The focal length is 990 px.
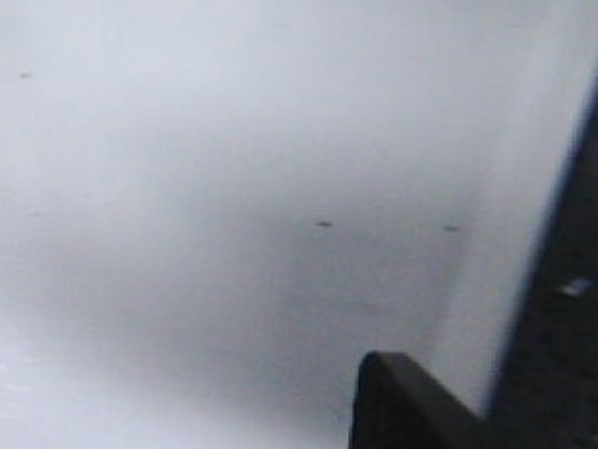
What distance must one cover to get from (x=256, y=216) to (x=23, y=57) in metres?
0.056

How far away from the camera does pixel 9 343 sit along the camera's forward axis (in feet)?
0.644

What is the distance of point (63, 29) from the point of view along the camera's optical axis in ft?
0.626

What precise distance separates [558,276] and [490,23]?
1.94 inches

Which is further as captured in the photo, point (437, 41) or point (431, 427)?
point (437, 41)

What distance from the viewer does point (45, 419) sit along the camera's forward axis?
197 millimetres

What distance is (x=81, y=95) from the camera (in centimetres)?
19.2

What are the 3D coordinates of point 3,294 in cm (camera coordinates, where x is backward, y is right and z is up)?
(-19.5, -5.9, -1.4)

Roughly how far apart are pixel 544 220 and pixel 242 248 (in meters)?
0.056

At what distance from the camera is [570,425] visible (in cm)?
19.9

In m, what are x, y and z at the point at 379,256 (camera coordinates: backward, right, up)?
(-0.196, 0.015, -0.006)

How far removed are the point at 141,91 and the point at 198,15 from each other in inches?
0.73

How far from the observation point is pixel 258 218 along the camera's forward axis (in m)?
0.195

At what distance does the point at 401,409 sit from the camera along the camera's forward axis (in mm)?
104

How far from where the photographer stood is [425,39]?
19.2 cm

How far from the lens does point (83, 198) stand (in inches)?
7.65

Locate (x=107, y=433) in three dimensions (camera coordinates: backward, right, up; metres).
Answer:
(-0.198, -0.038, -0.042)

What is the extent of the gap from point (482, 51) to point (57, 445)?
0.369ft

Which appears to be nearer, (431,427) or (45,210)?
(431,427)

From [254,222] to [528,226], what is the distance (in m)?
0.051
